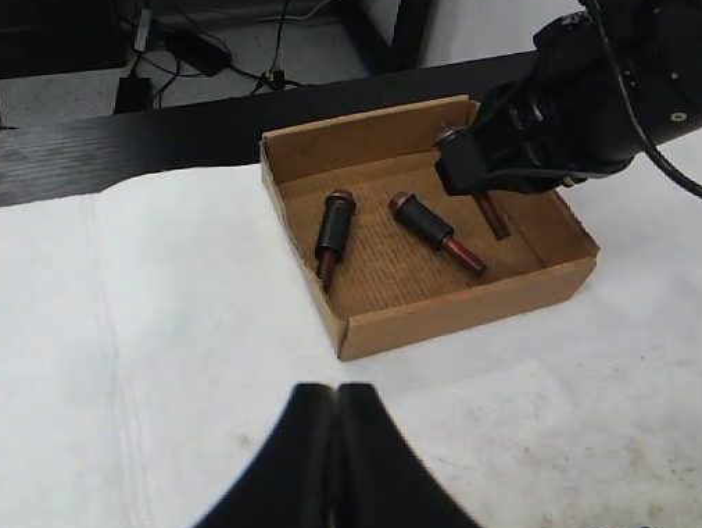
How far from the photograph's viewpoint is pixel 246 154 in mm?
473

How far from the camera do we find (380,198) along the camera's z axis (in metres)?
0.458

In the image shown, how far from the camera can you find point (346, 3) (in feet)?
5.644

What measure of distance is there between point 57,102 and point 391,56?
755 millimetres

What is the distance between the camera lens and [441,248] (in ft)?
1.409

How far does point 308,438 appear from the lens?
95mm

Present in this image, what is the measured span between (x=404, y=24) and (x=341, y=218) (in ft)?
3.669

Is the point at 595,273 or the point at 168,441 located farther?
the point at 595,273

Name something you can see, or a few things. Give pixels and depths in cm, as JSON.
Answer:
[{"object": "bench", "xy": [15, 172], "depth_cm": 43.9}]

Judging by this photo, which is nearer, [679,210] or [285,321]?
[285,321]

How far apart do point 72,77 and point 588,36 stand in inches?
59.49

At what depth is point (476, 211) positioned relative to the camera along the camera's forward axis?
459 mm

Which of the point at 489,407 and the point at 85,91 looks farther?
the point at 85,91

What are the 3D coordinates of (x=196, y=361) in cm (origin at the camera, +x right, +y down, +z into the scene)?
(-8.3, 5.2, 36.6)

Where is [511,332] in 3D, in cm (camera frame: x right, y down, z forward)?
(9.2, 4.0, 40.3)

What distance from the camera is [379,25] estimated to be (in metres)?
1.599

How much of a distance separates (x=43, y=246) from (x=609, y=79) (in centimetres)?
31.9

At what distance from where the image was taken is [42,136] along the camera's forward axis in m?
0.463
